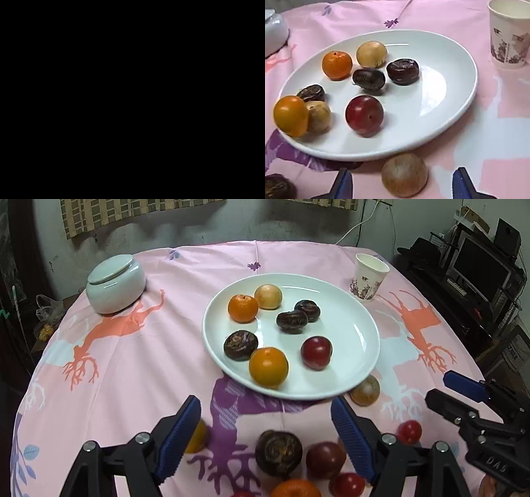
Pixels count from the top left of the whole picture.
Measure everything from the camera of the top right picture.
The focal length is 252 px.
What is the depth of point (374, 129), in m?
0.274
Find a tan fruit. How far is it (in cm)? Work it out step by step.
Position in the image: (405, 175)
Opposite edges: (384, 185), (426, 166)
Size in the image = √((426 − 384)² + (185 − 166)²) = 46 px
Actual size ≈ 4.1 cm
Depth = focal length × actual size ÷ size in the image = 252 × 4.1 ÷ 46 = 22.5 cm
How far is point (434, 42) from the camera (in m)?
0.359
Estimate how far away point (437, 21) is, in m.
0.450
